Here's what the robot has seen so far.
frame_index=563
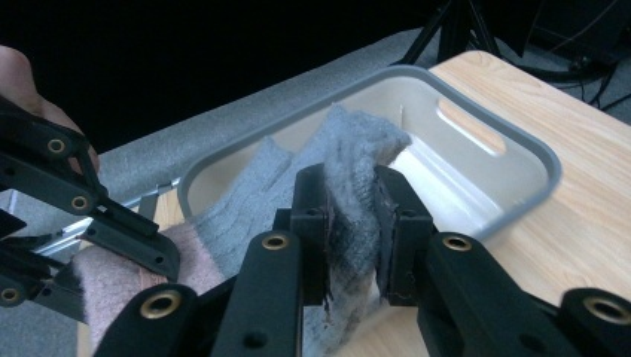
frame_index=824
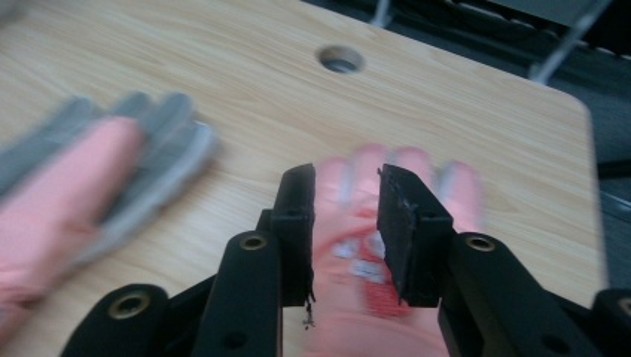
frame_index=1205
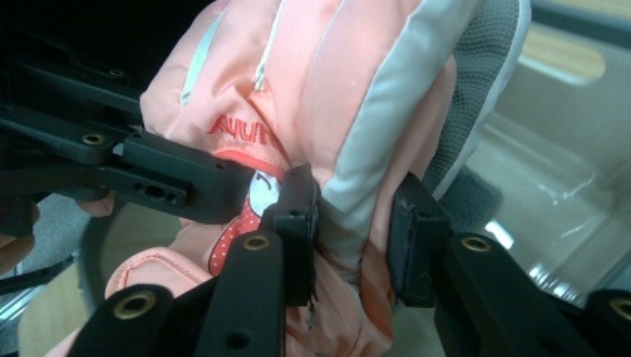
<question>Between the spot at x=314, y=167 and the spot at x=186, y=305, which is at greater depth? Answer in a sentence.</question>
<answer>That would be the spot at x=314, y=167.</answer>
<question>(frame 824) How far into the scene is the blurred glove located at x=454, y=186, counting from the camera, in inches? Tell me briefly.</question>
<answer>Around 7.6 inches.</answer>
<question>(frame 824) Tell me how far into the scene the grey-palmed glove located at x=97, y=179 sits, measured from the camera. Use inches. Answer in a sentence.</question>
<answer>I'd say 6.7 inches.</answer>
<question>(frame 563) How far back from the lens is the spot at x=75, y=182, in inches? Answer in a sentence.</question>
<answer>Its depth is about 4.8 inches.</answer>
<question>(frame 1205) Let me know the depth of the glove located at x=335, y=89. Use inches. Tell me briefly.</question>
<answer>Close to 3.0 inches.</answer>
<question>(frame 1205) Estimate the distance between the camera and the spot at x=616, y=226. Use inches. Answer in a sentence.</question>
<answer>I'd say 7.0 inches.</answer>
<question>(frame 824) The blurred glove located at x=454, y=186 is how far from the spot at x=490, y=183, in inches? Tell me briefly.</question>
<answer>3.3 inches or so.</answer>
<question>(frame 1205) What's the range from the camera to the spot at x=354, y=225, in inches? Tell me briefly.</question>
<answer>About 3.4 inches.</answer>
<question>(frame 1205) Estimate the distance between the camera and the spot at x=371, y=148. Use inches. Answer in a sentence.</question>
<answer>It's roughly 3.0 inches from the lens.</answer>
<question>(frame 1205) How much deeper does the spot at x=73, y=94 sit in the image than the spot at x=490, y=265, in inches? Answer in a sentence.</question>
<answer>My estimate is 2.4 inches.</answer>
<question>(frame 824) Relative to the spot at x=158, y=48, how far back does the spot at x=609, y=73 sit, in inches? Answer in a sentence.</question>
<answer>The spot at x=609, y=73 is 46.8 inches farther back.</answer>
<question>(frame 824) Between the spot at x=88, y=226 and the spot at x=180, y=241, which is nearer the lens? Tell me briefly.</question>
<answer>the spot at x=88, y=226</answer>
